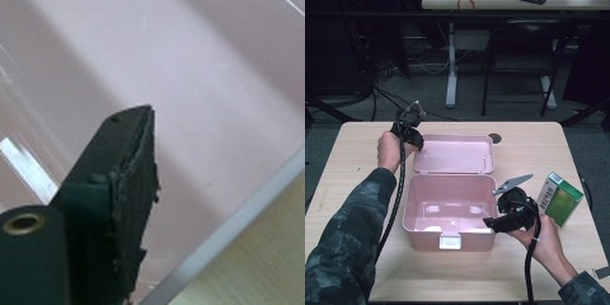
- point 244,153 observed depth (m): 0.197
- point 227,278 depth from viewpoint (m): 0.189
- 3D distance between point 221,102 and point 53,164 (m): 0.079
